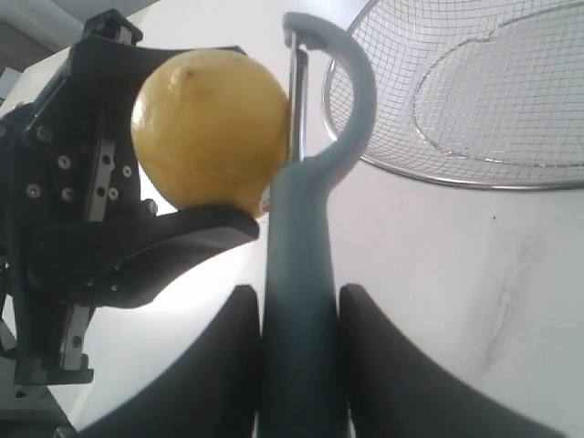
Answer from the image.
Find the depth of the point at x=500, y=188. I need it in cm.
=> 23.1 centimeters
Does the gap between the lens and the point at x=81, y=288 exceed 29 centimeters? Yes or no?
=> no
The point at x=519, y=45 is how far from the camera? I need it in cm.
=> 34.3 centimeters
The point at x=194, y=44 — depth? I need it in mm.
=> 799 millimeters
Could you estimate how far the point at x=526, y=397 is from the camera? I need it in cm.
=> 23.7 centimeters
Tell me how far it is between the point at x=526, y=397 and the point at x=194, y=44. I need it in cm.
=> 73.8 centimeters
